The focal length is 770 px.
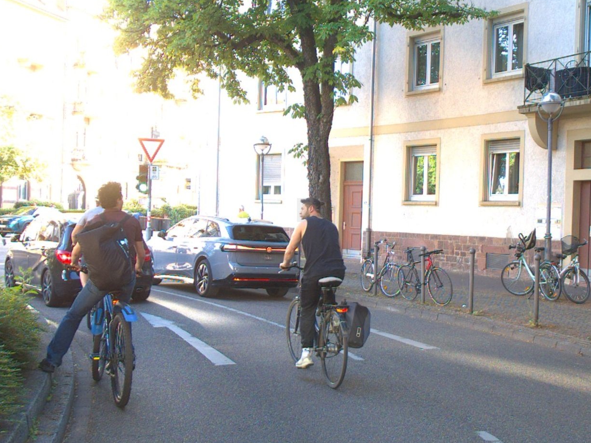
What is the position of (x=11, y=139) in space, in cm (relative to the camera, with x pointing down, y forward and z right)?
(-491, 5001, -1770)

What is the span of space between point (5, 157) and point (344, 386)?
1772 inches

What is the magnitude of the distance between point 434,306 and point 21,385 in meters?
9.38

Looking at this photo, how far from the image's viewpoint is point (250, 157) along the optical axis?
1092 inches

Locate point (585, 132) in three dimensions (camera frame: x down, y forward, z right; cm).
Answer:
(-193, 1719, 657)

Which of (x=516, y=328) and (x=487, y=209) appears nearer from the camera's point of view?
(x=516, y=328)

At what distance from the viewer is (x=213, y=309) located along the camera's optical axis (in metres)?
13.1

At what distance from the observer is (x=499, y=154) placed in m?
20.2

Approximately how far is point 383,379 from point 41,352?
3153mm

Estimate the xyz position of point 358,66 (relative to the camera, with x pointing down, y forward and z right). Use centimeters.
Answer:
(-463, 2421, 197)

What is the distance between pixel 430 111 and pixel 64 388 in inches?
657

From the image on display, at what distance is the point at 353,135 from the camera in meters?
24.2

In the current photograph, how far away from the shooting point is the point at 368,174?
23720mm

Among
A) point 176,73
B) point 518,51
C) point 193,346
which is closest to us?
point 193,346

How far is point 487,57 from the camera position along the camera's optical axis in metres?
20.0

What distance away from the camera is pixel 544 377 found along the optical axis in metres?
7.86

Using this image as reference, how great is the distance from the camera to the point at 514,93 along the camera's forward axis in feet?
63.0

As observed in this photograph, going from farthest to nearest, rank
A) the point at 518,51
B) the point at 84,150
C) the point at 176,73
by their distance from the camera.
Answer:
the point at 84,150 → the point at 176,73 → the point at 518,51

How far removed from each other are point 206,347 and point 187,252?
691 cm

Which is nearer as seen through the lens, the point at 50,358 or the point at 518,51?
the point at 50,358

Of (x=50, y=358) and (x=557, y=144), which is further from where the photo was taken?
(x=557, y=144)

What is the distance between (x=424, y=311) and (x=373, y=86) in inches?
451

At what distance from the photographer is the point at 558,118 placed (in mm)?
17794
